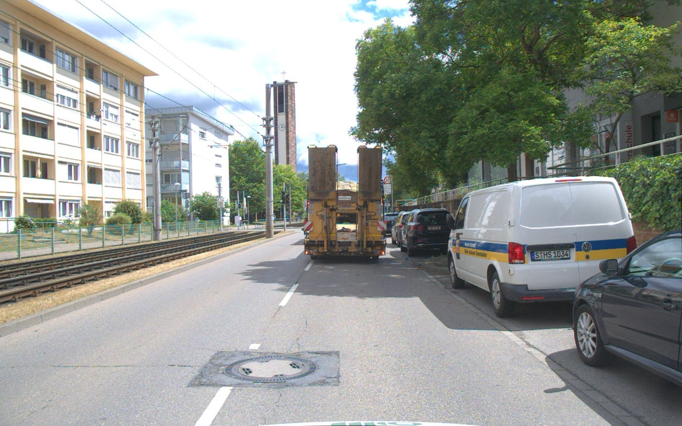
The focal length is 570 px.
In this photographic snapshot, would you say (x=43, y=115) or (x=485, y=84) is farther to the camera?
(x=43, y=115)

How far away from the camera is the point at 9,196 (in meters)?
35.9

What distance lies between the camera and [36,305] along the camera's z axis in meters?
10.7

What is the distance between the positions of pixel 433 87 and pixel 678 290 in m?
10.1

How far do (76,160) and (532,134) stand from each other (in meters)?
39.7

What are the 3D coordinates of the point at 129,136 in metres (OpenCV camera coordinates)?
(-19.56, -6.32, 51.70)

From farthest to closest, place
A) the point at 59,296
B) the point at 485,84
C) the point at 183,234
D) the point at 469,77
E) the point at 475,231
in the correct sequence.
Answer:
the point at 183,234
the point at 469,77
the point at 485,84
the point at 59,296
the point at 475,231

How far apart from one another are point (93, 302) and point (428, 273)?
829 cm

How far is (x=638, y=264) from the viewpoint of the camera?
5.11m

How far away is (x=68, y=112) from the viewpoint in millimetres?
42381

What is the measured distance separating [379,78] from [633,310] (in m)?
11.7

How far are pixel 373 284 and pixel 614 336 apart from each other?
303 inches

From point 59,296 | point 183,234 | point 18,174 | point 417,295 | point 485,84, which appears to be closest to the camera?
point 417,295

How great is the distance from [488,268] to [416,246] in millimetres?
10797

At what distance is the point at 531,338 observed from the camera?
7132 mm

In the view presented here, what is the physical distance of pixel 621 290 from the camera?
5250mm

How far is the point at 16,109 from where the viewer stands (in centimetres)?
3668

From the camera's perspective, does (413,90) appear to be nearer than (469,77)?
Yes

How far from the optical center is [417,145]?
14.2m

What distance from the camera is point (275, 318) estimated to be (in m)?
8.48

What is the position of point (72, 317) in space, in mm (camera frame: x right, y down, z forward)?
(-4120, 1550, 8632)

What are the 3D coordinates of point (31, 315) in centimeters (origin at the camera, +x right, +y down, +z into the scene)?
(-489, 156, 889)

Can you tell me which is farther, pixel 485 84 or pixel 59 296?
pixel 485 84
